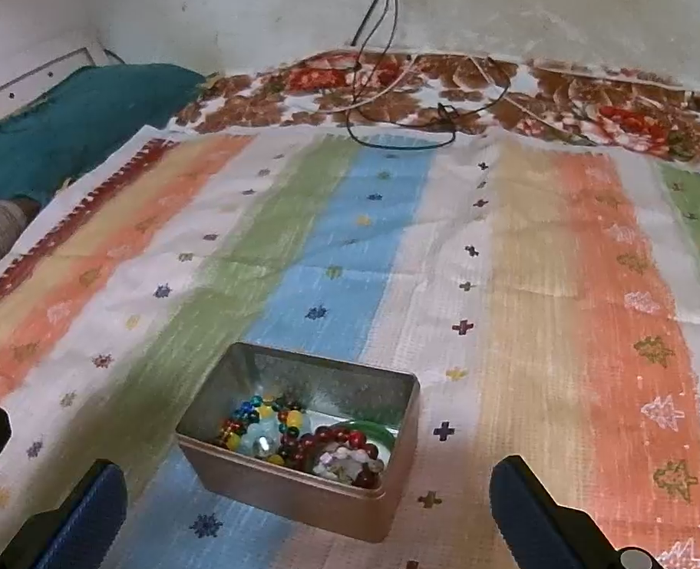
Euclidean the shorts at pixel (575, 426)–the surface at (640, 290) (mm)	Not visible
